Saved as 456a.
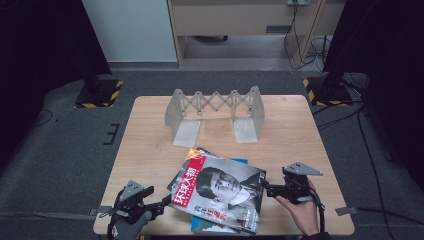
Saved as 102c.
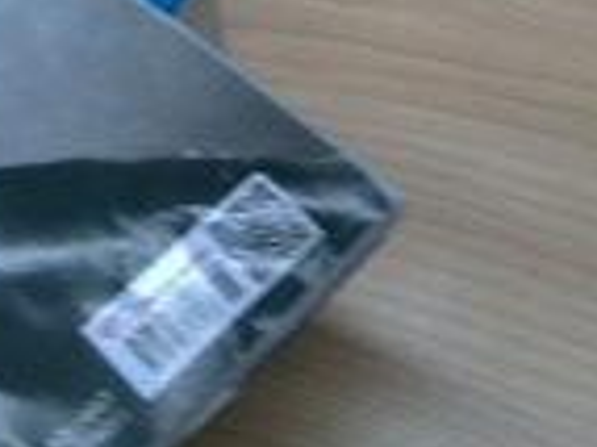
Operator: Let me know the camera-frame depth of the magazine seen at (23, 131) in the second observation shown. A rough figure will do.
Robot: approx. 6 inches
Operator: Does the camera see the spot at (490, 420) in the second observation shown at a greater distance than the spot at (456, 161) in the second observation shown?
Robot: nope
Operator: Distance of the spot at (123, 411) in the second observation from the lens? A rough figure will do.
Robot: approx. 5 inches
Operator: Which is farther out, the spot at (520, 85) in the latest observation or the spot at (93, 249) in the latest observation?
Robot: the spot at (520, 85) in the latest observation
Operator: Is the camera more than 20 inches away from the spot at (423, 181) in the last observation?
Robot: nope
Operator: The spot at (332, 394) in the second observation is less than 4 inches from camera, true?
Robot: nope
